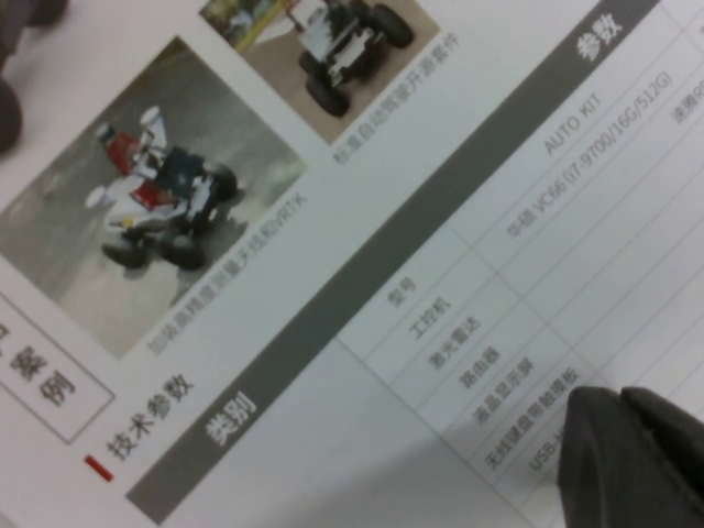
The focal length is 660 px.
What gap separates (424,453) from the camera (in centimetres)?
10.7

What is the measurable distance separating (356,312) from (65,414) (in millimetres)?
46

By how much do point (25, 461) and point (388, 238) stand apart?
0.209 feet

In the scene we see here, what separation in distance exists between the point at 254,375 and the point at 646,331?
0.216 feet

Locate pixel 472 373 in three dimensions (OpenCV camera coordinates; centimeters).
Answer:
(2.0, 1.6, 10.8)

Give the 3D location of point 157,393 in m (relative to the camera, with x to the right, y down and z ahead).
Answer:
(-0.029, 0.018, 0.102)

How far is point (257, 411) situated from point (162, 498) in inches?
0.74

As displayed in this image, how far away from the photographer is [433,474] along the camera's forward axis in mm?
107

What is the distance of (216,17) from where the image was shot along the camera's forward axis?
0.340 feet

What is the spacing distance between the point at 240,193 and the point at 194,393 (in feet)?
0.104

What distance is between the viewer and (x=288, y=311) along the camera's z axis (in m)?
0.104

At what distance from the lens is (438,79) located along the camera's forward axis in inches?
4.26

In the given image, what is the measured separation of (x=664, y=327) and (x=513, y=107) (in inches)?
1.78

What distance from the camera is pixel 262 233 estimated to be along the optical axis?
10.4 cm

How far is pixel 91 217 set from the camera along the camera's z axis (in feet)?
0.331

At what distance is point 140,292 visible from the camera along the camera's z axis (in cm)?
10.1

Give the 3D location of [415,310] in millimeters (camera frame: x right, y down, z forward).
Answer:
(11, 6, 107)

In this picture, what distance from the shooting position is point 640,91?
11.4cm
